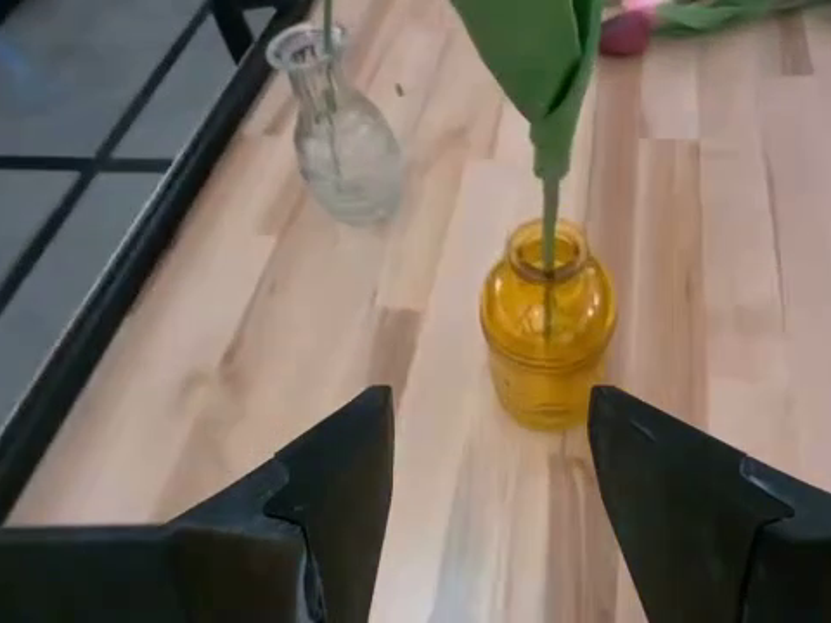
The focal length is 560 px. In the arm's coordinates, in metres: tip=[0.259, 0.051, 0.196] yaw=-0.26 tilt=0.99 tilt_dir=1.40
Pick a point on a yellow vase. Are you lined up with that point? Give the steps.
Yellow vase: pixel (547, 340)
Going straight down, the gripper lands at: (520, 602)
Error right in the image ≈ 0.023 m
Error up in the image ≈ 0.090 m
Image right, in the arm's axes = (cos(yaw), sin(yaw)) = (cos(-0.26), sin(-0.26)) = (0.966, -0.257)
Image up, in the arm's axes = (-sin(yaw), cos(yaw)) = (0.257, 0.966)
Move = error right × image right + error up × image up = 0.023 × (0.966, -0.257) + 0.090 × (0.257, 0.966) = (0.045, 0.081) m
Target = tip + move = (0.259, 0.051) + (0.045, 0.081) = (0.304, 0.132) m
Length of the move = √(0.045² + 0.081²) = 0.093 m
Lined up (within 0.02 m)? 0.093 ≥ 0.02, so no
